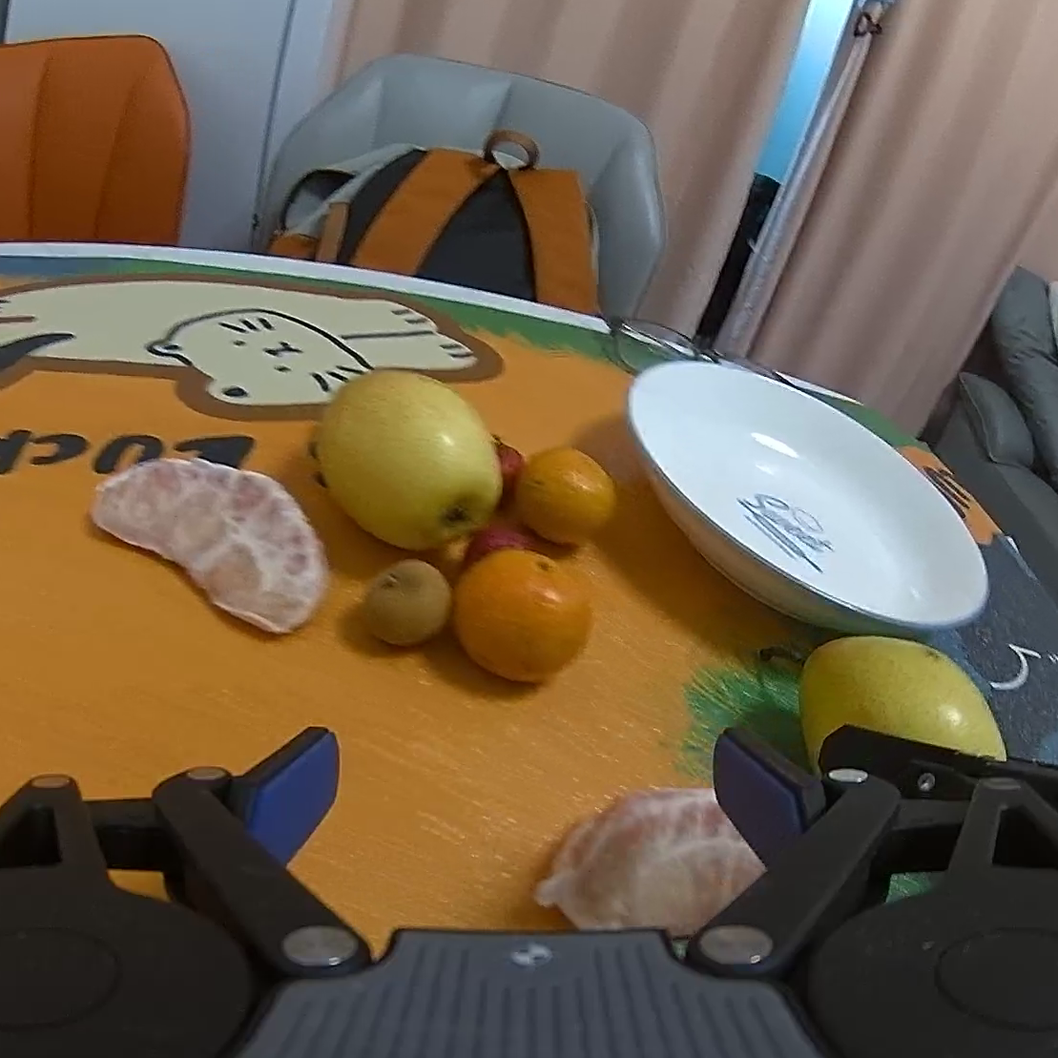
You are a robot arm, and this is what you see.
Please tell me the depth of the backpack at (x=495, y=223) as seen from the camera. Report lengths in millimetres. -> The camera is 684 mm from the backpack at (x=495, y=223).
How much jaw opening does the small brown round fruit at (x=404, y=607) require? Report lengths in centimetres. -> Maybe 2.9 cm.
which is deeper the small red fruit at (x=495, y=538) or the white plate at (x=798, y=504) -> The farther one is the white plate.
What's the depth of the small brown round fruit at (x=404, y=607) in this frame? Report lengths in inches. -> About 8.5 in from the camera.
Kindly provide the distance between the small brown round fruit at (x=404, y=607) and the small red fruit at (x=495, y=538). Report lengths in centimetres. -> I get 4.6 cm.
